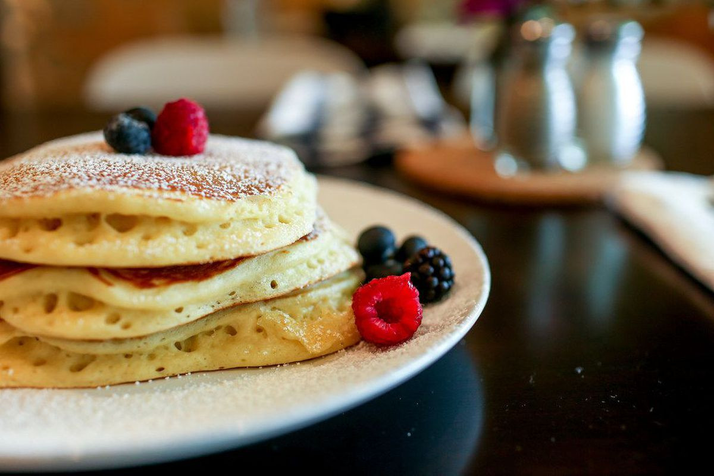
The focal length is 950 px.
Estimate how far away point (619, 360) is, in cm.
33.3
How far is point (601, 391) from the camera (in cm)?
31.4
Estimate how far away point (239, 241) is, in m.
0.317
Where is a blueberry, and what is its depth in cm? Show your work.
Pixel: (128, 134)
Edges: (105, 125), (150, 144)
Span in the image = sqrt((150 - 105)**2 + (144 - 125)**2) = 49 px
Actual span ~ 1.8 cm
Distance from the camera = focal length * actual span / span in the image = 950 * 1.8 / 49 = 34.9 cm
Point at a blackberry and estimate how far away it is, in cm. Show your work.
Pixel: (431, 273)
Edges: (424, 247), (437, 300)
Span in the image = sqrt((437 - 424)**2 + (300 - 247)**2) = 55 px
Actual span ~ 2.0 cm
Distance from the camera = focal length * actual span / span in the image = 950 * 2.0 / 55 = 34.5 cm
